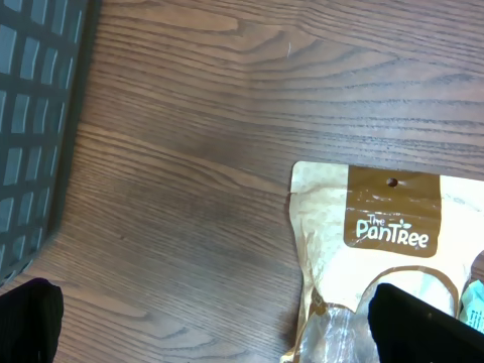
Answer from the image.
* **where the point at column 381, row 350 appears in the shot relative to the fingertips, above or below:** below
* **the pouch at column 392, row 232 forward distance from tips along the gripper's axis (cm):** 13.4
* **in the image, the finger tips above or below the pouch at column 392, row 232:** below
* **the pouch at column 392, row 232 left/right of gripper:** right
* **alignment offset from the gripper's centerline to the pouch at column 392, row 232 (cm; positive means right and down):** 13.7, 7.0
